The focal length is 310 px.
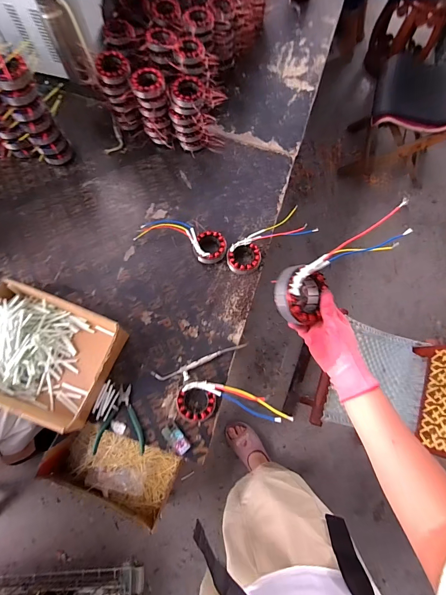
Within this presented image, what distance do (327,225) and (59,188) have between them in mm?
1124

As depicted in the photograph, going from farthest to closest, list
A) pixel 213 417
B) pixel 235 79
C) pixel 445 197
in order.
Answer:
pixel 445 197
pixel 235 79
pixel 213 417

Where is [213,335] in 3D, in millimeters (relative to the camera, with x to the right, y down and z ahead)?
(-24, 96, 786)

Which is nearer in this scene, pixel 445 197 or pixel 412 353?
pixel 412 353

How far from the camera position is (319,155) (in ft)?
5.42

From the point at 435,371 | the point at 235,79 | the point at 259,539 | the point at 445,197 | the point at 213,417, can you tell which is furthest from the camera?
the point at 445,197

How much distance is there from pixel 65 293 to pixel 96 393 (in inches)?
11.05

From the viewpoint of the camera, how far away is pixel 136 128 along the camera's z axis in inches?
37.71

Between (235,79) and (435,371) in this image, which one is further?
(235,79)

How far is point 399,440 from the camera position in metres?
0.39

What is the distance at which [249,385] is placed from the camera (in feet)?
4.24

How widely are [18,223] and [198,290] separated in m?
0.56

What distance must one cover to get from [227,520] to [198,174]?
0.91 meters

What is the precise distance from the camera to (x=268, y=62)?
1117 mm

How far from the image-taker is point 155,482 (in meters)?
0.99

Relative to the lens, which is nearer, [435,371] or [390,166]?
[435,371]

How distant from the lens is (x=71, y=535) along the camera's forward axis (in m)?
1.11

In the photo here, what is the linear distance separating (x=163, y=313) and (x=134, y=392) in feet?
0.66

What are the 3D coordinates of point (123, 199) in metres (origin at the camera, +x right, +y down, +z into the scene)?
(-0.291, -0.285, 0.918)

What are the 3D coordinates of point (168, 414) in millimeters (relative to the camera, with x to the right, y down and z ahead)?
(-125, 268, 720)

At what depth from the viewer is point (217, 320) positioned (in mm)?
800

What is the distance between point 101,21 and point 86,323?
0.85 metres

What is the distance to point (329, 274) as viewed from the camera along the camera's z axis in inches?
56.27
